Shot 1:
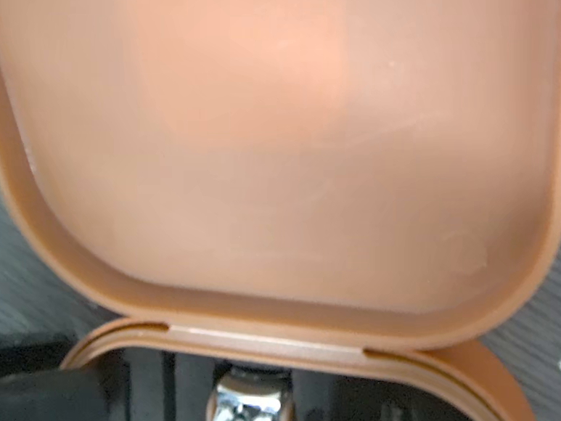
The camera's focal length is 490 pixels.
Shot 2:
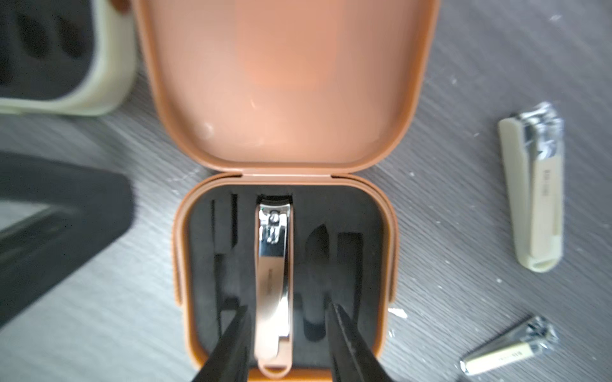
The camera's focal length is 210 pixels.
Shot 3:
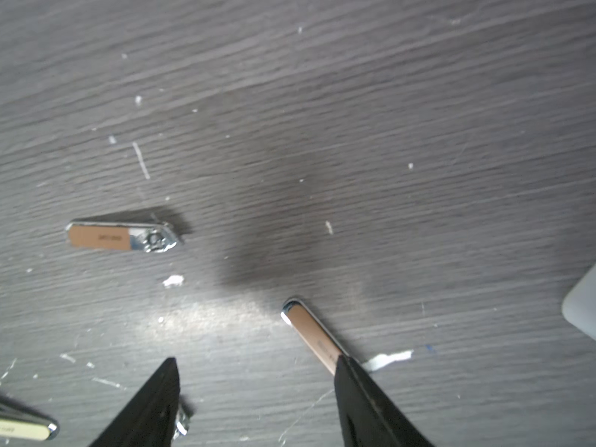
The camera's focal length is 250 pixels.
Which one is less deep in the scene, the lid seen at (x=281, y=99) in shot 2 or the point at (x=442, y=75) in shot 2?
the lid seen at (x=281, y=99) in shot 2
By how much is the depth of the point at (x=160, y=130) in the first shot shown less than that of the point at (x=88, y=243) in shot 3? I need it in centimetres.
2.5 centimetres
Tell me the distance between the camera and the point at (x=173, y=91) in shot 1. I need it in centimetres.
about 8.5 centimetres
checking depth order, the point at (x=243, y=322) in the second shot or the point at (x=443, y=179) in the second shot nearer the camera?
the point at (x=243, y=322) in the second shot
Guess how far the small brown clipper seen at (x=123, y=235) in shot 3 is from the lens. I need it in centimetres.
about 11.5 centimetres
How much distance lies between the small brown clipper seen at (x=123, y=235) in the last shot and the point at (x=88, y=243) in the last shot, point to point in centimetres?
about 2.0 centimetres
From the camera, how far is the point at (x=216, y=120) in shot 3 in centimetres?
about 10.8 centimetres
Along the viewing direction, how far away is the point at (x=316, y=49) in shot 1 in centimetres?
about 7.4 centimetres
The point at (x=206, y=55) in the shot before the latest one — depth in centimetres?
about 8.0 centimetres
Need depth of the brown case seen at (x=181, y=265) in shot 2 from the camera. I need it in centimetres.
about 10.0 centimetres
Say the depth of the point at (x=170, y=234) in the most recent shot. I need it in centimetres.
about 11.6 centimetres
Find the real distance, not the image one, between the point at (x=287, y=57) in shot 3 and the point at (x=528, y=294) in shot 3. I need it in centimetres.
about 14.7 centimetres
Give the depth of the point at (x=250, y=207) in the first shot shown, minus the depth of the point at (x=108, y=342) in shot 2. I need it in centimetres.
-3.9 centimetres
